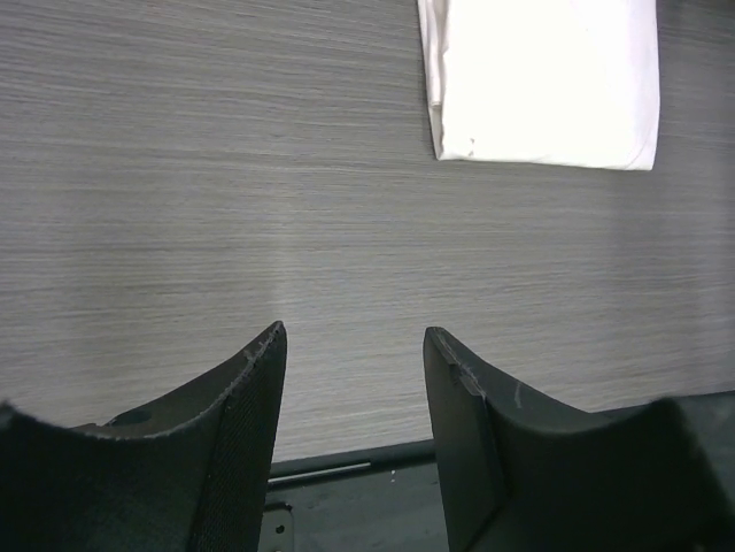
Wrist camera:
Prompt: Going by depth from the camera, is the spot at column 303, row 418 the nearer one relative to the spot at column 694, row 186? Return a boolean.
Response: True

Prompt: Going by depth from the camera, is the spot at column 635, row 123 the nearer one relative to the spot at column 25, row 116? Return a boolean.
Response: False

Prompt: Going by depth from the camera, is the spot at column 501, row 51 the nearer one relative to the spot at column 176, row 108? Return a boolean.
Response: False

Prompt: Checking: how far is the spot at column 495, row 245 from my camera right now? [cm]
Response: 40.2

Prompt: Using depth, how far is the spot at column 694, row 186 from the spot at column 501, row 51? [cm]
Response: 27.6

